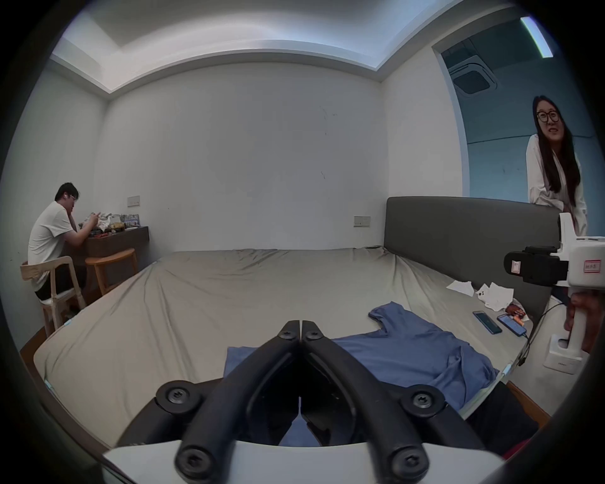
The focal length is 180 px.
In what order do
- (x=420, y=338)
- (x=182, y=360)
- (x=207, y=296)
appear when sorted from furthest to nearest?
(x=207, y=296) → (x=420, y=338) → (x=182, y=360)

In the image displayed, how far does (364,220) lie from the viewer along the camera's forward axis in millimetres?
1613

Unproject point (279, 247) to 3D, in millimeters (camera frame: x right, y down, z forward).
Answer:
(-199, 42, 1517)

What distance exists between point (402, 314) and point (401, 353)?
0.678 ft

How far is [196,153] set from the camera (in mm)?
1220

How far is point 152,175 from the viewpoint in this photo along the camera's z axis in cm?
116.4

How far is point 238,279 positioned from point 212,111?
144.4 centimetres

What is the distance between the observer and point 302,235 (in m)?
1.533

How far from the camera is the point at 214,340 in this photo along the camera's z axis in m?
0.441

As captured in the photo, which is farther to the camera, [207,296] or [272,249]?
[272,249]

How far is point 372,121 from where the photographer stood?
143.1 centimetres

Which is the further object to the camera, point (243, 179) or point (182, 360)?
point (243, 179)

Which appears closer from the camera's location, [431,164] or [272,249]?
[431,164]

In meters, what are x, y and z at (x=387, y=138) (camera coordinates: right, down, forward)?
(0.857, -1.055, 1.491)

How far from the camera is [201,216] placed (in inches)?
52.79

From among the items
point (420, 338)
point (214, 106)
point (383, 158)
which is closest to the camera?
point (420, 338)

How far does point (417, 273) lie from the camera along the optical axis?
976 millimetres

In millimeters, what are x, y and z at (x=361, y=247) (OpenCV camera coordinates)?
(565, 47, 1663)

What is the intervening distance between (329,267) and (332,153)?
999mm

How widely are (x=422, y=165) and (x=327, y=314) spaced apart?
4.331ft

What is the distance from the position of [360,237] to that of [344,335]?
1262mm

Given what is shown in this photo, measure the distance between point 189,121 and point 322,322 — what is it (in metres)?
1.807

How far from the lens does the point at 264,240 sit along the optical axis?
1481 mm
